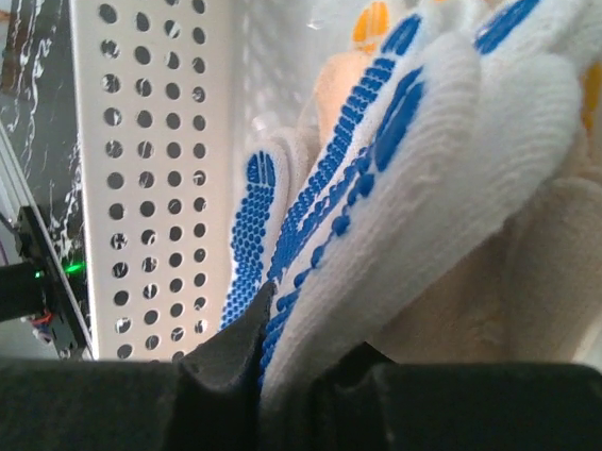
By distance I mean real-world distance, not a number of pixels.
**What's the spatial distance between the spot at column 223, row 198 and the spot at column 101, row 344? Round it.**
Just about 4 inches.

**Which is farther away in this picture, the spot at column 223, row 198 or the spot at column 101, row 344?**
It would be the spot at column 223, row 198.

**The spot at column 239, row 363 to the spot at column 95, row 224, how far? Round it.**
I'd say 6 inches.

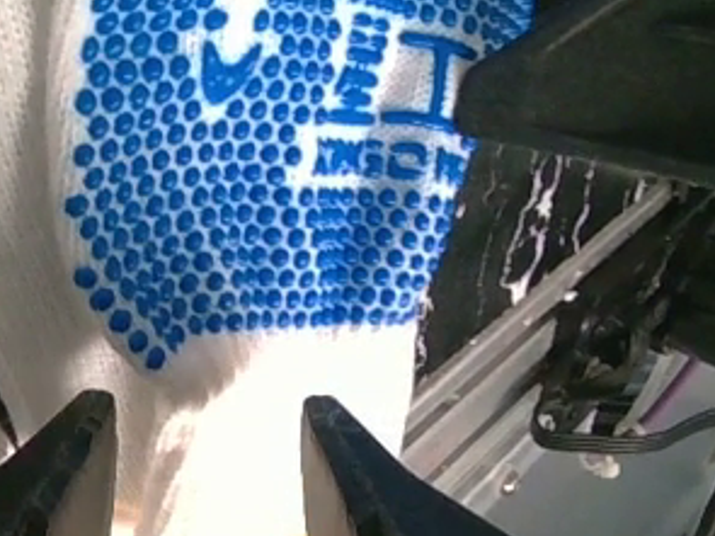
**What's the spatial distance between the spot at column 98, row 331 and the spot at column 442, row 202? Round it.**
Just about 3 inches.

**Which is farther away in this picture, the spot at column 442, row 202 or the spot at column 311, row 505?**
It would be the spot at column 442, row 202.

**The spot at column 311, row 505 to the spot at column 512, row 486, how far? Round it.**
I'd say 10 inches.

